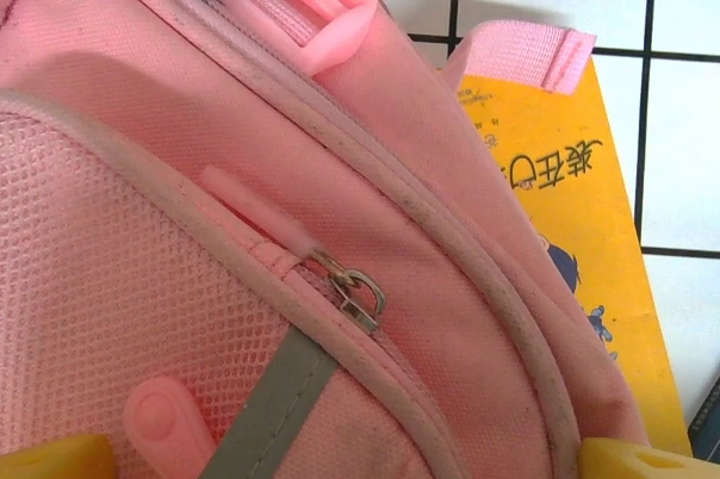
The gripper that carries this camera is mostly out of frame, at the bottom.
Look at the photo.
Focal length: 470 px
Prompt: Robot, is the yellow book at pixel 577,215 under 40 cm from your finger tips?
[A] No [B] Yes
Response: [B]

